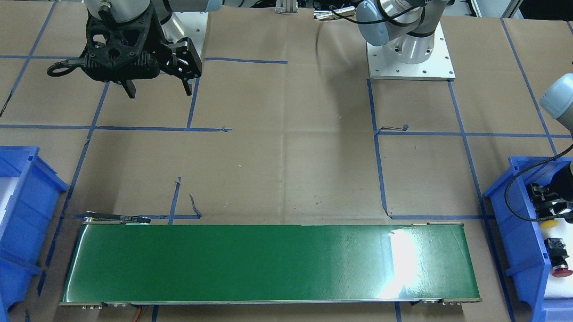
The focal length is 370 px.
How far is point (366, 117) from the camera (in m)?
1.007
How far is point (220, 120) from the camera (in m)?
0.984
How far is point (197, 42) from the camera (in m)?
1.097
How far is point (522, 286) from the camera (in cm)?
77.3
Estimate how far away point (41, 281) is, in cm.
75.7
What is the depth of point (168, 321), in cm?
73.3
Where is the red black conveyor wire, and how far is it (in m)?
(139, 308), 0.733 m
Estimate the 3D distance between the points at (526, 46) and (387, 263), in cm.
89.5
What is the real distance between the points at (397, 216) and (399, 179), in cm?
10.0
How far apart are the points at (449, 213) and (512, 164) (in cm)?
17.6
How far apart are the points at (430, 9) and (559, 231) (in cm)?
60.9
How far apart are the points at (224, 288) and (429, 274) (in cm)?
40.1
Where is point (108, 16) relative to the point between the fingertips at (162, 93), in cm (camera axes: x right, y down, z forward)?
1.6, -5.3, -19.4
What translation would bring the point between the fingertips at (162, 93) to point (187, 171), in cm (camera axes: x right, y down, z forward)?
-5.3, 13.7, 28.2
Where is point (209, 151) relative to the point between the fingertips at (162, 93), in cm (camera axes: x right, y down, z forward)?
-0.6, 8.9, 31.0
